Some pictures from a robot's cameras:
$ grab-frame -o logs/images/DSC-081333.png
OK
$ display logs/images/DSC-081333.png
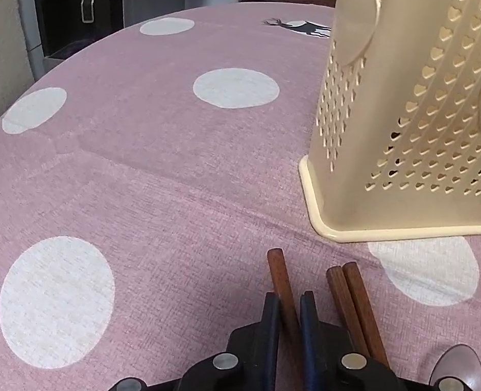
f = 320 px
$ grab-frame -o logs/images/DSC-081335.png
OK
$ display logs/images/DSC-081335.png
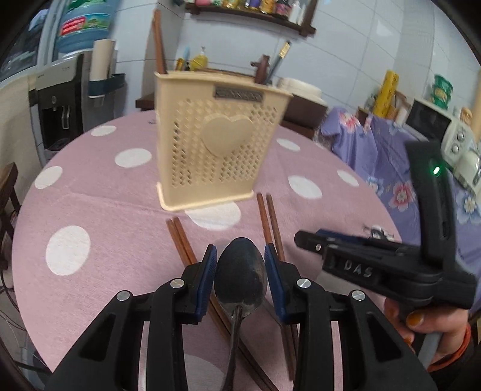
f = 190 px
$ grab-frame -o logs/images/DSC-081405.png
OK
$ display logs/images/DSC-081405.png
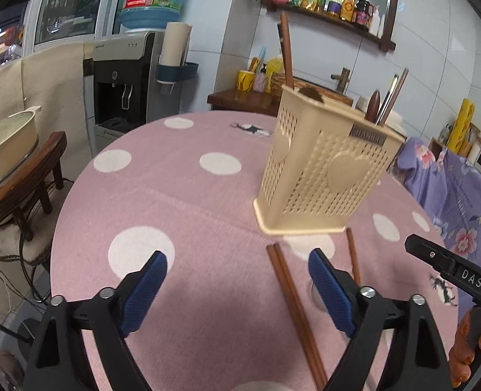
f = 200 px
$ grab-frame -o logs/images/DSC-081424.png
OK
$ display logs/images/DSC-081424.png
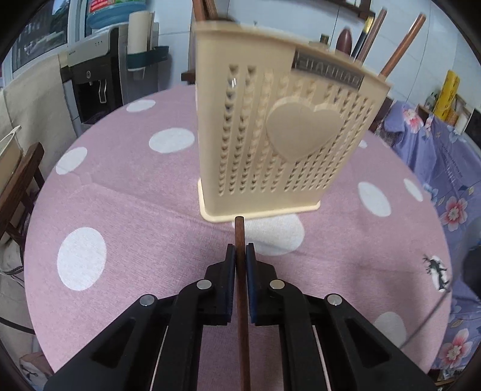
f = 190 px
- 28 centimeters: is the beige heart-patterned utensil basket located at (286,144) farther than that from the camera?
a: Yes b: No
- b
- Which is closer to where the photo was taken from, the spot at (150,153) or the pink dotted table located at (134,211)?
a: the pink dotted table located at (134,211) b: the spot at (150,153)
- a
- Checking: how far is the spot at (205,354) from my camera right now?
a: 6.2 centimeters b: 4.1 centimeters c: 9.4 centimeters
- c
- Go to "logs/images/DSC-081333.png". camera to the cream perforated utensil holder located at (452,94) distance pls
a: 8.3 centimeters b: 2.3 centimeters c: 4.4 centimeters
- a
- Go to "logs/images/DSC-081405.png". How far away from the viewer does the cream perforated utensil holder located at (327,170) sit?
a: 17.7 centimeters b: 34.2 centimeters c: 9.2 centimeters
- a
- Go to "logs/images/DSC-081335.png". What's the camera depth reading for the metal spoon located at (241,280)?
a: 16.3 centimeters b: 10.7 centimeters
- b
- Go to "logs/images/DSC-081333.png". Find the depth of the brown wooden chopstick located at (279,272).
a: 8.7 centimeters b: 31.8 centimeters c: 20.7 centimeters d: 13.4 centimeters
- d
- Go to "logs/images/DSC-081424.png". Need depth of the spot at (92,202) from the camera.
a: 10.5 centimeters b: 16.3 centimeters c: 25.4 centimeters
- b
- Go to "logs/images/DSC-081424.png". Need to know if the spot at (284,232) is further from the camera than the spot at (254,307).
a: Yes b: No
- a
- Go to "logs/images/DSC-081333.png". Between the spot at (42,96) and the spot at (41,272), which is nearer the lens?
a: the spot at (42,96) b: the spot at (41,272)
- b
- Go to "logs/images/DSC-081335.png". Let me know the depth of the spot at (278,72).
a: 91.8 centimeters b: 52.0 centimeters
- a
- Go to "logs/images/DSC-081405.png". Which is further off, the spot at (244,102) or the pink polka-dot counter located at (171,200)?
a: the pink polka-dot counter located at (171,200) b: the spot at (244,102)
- b
